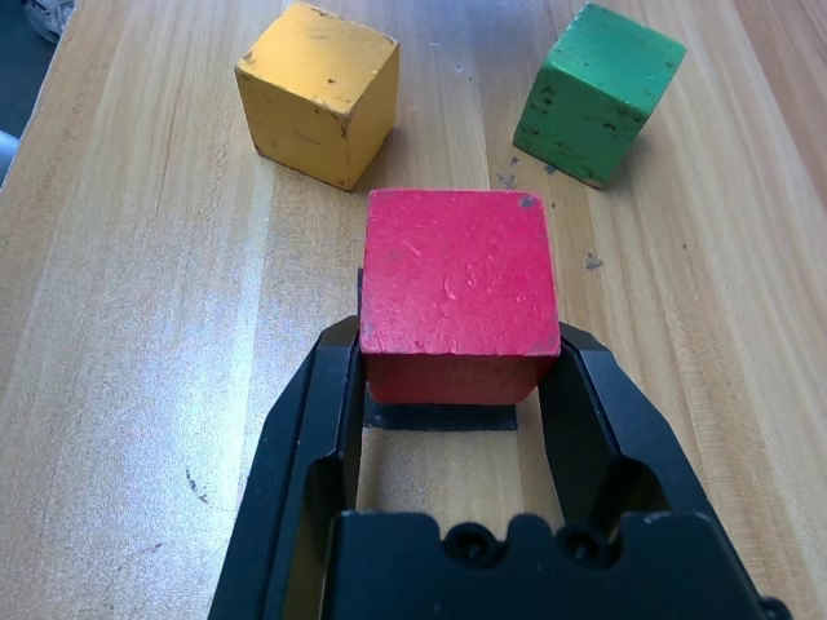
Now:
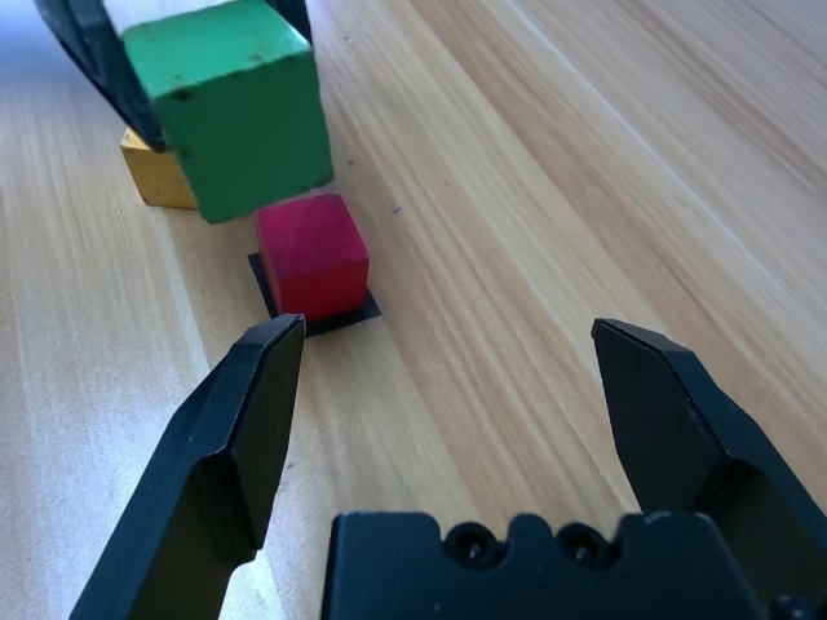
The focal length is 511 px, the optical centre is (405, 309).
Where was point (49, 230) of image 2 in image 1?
[133, 155]
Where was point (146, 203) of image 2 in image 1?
[258, 152]
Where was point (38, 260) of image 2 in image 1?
[103, 191]
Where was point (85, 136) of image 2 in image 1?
[224, 41]
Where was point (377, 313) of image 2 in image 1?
[512, 425]
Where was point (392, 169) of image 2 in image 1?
[607, 197]
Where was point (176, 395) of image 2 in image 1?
[186, 452]
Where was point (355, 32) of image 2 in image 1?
out of view
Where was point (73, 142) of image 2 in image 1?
[206, 46]
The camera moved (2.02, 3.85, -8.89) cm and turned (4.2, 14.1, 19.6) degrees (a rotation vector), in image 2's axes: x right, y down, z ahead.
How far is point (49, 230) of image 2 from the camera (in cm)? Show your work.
Same point in image 1: (133, 155)
Lens distortion: small
Corrected for the turn = (133, 155) rotated by (-4.2, -14.1, -19.6) degrees = (-89, 310)
Disparity in x = -89 - 49 = -138 px
Pixels from centre = -89 - 405 = -494 px
Depth = (focal length × move right - pixels from centre × move ahead) / disparity = (511 × 2.02 - (-494) × (-8.89)) / (-138) = (1032.22 - 4391.66) / (-138) = -3359.44 / (-138) = 24.3 cm
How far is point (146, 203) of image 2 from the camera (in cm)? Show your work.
Same point in image 1: (258, 152)
Lens distortion: small
Corrected for the turn = (258, 152) rotated by (-4.2, -14.1, -19.6) degrees = (70, 262)
Disparity in x = 70 - 146 = -76 px
Pixels from centre = 70 - 405 = -335 px
Depth = (focal length × move right - pixels from centre × move ahead) / disparity = (511 × 2.02 - (-335) × (-8.89)) / (-76) = (1032.22 - 2978.15) / (-76) = -1945.93 / (-76) = 25.6 cm
